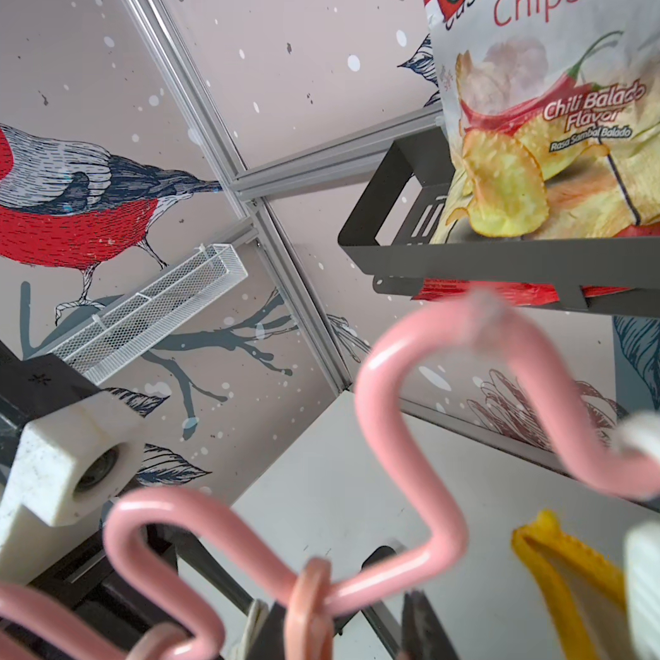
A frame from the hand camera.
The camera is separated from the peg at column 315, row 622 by 7.9 centimeters.
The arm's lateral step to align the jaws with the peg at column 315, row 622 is 0.6 centimeters to the left.
